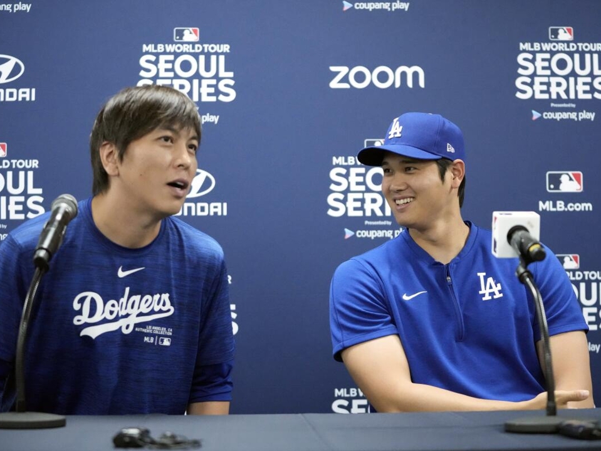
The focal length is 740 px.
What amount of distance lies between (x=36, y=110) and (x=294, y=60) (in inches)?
39.4

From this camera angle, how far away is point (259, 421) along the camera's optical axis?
129cm

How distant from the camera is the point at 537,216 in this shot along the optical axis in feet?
4.57

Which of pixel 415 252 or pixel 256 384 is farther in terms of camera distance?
pixel 256 384

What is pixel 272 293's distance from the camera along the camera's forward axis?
109 inches

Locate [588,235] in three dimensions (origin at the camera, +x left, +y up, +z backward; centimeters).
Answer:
(-111, -4, -284)

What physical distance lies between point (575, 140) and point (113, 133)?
1897 millimetres

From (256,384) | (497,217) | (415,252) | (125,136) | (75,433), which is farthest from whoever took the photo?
(256,384)

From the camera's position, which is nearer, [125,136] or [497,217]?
[497,217]

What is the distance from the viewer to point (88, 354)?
5.42 ft

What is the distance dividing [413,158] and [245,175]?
927 mm

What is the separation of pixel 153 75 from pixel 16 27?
0.56 meters

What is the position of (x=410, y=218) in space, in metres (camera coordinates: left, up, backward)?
(-0.30, 0.02, -2.02)

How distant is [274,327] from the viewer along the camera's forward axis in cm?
278

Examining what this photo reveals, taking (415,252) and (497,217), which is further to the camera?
(415,252)

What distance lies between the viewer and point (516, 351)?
1.87 m

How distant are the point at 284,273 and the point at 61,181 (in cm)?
91

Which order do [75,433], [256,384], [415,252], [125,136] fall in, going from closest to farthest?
1. [75,433]
2. [125,136]
3. [415,252]
4. [256,384]

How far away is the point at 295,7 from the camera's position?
2862mm

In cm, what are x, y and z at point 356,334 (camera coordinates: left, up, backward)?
(-14, -28, -189)

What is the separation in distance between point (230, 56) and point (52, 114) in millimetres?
711

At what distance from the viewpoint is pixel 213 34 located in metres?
2.84

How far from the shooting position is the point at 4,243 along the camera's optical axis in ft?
5.31
